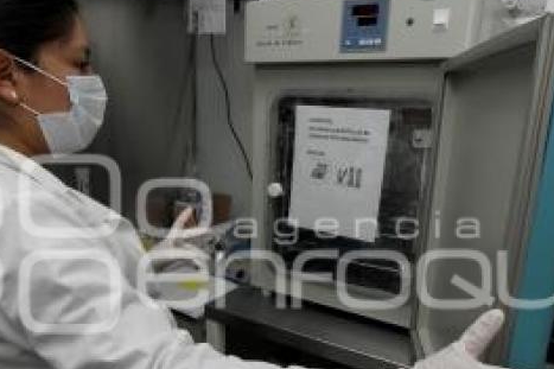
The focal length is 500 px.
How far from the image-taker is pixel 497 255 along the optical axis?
2.05 ft

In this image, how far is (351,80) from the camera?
1012 millimetres

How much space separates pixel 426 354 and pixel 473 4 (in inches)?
23.0

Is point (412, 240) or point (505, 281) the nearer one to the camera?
point (505, 281)

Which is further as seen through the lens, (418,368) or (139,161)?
(139,161)

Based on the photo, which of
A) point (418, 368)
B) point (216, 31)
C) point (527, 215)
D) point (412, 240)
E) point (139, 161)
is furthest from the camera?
point (139, 161)

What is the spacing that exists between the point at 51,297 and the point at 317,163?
67 centimetres

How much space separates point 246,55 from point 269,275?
506 mm

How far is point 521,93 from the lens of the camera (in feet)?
2.04

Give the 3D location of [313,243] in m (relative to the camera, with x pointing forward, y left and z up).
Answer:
(1.17, -0.09, -0.14)

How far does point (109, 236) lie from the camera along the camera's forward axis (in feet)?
2.47

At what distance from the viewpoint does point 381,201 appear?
106cm

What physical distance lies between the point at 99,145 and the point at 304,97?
786 millimetres

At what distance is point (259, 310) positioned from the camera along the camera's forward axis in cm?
113

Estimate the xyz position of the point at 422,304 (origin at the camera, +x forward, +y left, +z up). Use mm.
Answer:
(928, -275, -228)

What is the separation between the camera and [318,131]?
110cm

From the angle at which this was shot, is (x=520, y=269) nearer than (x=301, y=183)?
Yes

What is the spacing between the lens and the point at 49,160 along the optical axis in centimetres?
135

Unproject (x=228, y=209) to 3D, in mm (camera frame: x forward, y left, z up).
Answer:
(1779, 175, -93)

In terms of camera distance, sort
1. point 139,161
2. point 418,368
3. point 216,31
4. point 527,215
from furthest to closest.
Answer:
point 139,161
point 216,31
point 418,368
point 527,215

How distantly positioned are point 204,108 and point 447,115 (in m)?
1.12

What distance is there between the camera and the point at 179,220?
1324mm

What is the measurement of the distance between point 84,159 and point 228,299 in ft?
2.32
